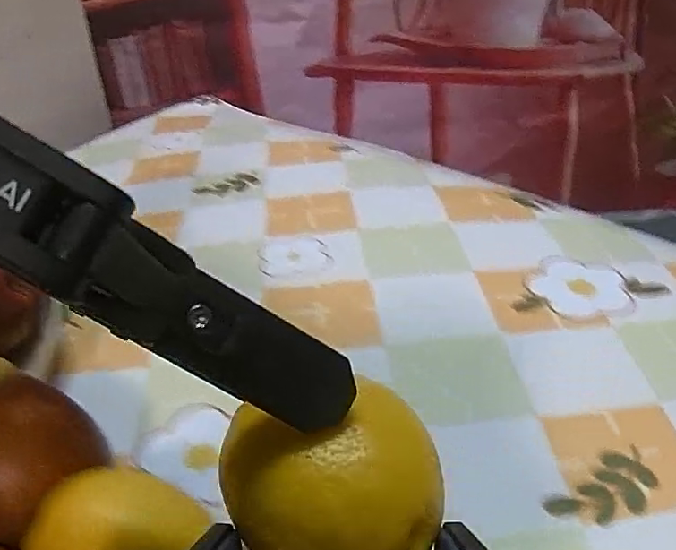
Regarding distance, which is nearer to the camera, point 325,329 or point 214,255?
point 325,329

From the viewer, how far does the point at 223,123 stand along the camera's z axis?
0.585m

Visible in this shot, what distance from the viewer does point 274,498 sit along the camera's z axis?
127 mm

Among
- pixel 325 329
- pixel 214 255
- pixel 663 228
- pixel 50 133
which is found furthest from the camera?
pixel 50 133

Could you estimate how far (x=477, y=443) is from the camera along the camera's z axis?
24.4 cm

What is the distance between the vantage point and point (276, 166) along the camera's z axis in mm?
487

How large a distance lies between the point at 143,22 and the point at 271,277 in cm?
58.0

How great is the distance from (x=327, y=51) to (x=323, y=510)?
783mm

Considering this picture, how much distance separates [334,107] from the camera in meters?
0.877

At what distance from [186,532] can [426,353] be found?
150 millimetres

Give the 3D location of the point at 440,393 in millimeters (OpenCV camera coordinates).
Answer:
(42, 48, 270)

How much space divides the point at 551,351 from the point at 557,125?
683 mm

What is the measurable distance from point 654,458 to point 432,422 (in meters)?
0.089

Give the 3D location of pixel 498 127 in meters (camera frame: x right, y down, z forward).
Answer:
(0.218, -0.206, 0.888)

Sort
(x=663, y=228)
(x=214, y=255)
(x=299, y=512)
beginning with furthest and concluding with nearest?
(x=663, y=228), (x=214, y=255), (x=299, y=512)

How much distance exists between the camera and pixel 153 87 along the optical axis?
835 millimetres

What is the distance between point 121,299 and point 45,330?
211mm

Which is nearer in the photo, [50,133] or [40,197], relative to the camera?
[40,197]

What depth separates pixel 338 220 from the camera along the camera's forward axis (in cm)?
40.5

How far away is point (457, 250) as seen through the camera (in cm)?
36.4

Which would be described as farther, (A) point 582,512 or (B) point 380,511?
(A) point 582,512

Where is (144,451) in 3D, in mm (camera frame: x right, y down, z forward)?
(-79, 70, 257)

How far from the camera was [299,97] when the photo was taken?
86.0 cm
